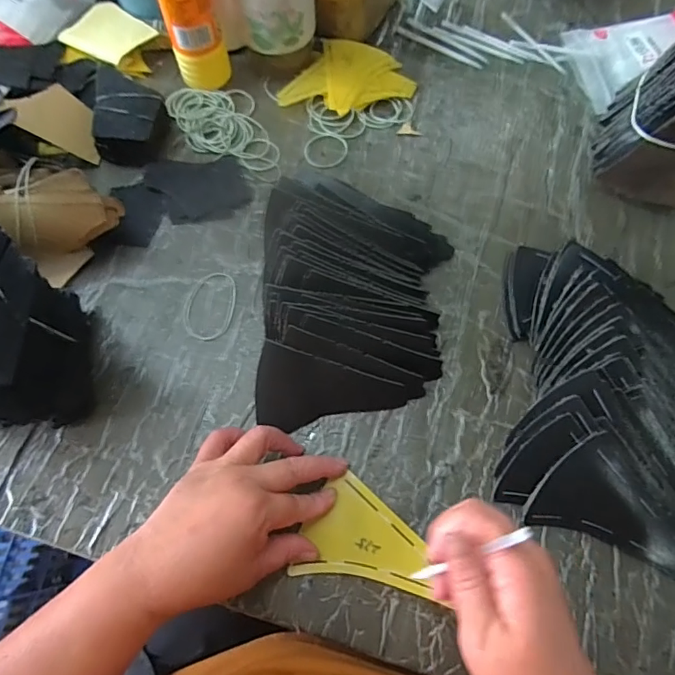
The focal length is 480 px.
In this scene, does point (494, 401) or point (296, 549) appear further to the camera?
point (494, 401)

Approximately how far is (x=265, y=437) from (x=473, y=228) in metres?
0.283

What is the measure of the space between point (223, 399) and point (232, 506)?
0.118 metres

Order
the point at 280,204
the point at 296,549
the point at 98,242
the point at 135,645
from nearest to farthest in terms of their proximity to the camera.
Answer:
the point at 135,645 < the point at 296,549 < the point at 280,204 < the point at 98,242

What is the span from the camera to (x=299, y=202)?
401 millimetres

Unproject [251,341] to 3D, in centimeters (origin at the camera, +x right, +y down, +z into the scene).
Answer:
(-7.7, 0.4, 43.4)

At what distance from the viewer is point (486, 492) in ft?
1.248

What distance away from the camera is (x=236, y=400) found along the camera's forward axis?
0.412m

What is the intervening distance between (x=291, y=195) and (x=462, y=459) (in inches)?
10.24

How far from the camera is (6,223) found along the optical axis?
380 mm

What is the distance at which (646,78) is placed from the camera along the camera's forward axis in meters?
0.445

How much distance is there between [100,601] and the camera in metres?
0.283

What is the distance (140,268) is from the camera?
0.456 metres

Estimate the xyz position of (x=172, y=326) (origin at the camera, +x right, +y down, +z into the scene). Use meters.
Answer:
(-0.149, -0.010, 0.434)

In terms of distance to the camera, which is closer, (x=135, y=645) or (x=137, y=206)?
(x=135, y=645)

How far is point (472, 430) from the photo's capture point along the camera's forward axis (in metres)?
0.400

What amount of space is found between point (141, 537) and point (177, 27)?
1.481ft

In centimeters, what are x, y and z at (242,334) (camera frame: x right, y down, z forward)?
(-8.6, -0.3, 43.5)

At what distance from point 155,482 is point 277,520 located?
0.119 metres

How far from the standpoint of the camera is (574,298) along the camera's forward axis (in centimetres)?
39.1

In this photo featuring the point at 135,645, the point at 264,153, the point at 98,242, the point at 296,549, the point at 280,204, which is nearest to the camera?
the point at 135,645

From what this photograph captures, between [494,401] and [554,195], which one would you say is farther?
[554,195]

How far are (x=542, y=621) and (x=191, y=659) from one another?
0.279m
